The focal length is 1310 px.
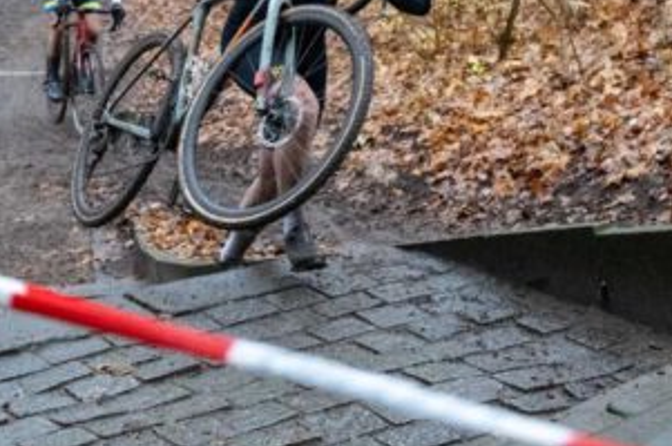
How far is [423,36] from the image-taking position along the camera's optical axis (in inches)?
456

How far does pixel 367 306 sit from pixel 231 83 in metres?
1.55

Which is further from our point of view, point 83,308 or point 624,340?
point 624,340

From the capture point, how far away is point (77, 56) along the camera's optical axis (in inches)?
469

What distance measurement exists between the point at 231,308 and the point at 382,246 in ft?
4.27

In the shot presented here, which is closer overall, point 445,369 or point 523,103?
point 445,369

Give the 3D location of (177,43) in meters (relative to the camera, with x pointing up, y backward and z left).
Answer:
(1.04, -7.52, 0.91)

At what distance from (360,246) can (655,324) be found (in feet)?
6.89

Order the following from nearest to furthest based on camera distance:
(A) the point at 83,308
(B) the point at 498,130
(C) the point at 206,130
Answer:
(A) the point at 83,308 < (B) the point at 498,130 < (C) the point at 206,130

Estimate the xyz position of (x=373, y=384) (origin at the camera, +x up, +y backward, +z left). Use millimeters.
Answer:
(-269, -2222, -64)

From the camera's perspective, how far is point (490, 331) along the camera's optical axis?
5525 mm

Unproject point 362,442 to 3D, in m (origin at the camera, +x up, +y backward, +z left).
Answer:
(-0.73, -4.48, -0.09)

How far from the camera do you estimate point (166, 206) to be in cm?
878

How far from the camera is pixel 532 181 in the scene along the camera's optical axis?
7569 millimetres

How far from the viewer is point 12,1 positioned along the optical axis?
23.0m

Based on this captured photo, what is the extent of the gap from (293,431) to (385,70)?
720cm

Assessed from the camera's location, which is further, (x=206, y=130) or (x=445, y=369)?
(x=206, y=130)

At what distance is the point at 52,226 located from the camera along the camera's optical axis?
30.4 ft

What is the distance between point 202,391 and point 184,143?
5.77 feet

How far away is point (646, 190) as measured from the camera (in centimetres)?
688

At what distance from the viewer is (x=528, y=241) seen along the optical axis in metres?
6.00

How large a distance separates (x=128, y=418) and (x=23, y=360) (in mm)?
740

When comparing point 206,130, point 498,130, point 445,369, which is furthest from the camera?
point 206,130
